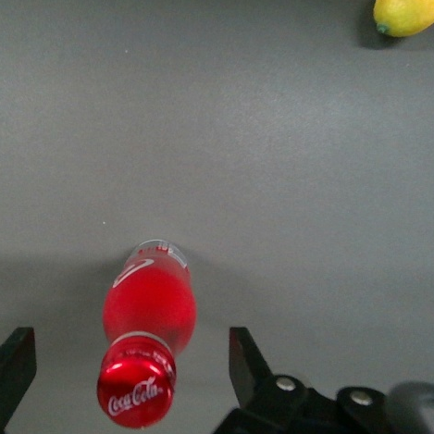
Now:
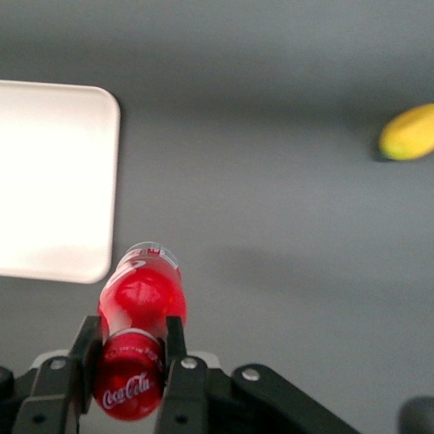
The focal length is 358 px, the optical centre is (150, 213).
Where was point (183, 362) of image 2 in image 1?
on the gripper
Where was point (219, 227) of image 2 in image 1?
[102, 152]
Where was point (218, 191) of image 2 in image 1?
[99, 92]
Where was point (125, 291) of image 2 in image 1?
moved
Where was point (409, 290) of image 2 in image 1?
[415, 263]
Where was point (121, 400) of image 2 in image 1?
moved
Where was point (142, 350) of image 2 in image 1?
moved
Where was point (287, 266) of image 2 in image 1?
[214, 219]
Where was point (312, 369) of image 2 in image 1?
hidden
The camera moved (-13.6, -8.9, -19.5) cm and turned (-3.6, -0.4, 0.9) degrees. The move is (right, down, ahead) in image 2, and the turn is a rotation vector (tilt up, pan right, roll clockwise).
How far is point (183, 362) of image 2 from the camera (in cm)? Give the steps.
In image 1: it moves with the camera, so can't triangulate
Depth by eye ≈ 10.9 cm
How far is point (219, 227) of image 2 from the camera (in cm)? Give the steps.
In image 1: (102, 152)
Lens distortion: small
Without the rotation = (102, 152) rotated by (3.6, 0.4, -0.9) degrees = (103, 129)
Disparity in x = 103 - 219 = -116 px
Pixels from centre = 103 - 150 = -47 px
Depth = (focal length · move right - pixels from centre · move ahead) / disparity = (358 · (-13.6) - (-47) · (-19.5)) / (-116) = (-4868.8 - 916.5) / (-116) = -5785.3 / (-116) = 49.9 cm
